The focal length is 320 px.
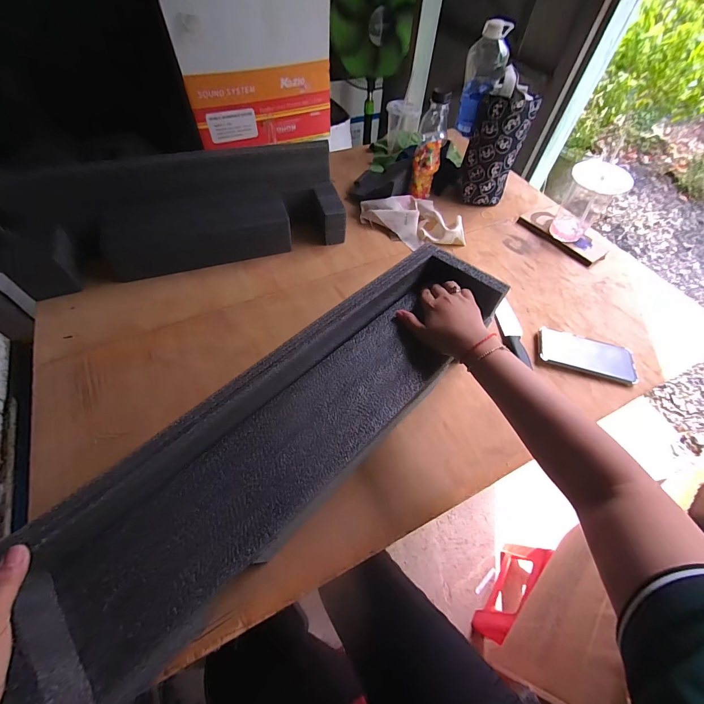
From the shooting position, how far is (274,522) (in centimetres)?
34.2

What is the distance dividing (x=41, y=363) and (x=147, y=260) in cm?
26.5

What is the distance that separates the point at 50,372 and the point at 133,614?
439mm

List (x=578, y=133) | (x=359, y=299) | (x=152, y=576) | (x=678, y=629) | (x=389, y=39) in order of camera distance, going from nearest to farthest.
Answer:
(x=678, y=629), (x=152, y=576), (x=359, y=299), (x=389, y=39), (x=578, y=133)

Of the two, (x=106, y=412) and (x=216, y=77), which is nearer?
(x=106, y=412)

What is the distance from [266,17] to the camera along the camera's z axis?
3.043 ft

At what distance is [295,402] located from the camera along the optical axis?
1.351ft

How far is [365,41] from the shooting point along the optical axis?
128.2 centimetres

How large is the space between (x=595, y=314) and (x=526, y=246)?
22.0 centimetres

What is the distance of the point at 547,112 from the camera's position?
3.630 feet

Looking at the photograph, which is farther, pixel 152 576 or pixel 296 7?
pixel 296 7

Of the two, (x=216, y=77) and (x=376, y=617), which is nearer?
(x=376, y=617)

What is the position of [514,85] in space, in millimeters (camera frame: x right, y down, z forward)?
(331, -543, 658)

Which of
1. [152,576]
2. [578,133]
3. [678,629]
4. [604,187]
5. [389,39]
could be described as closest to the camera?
[678,629]

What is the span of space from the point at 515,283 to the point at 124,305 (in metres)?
0.80

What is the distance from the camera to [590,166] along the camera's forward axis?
0.68 meters

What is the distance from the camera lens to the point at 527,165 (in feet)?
4.12

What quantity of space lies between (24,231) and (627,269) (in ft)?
3.95

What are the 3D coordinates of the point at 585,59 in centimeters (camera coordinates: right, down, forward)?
(70.7, -88.6, 97.7)

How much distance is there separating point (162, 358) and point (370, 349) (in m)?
0.37

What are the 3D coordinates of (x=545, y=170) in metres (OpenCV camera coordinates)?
(0.777, -0.727, 1.293)

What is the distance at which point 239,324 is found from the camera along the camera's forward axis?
2.004 ft

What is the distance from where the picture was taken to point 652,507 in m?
0.28
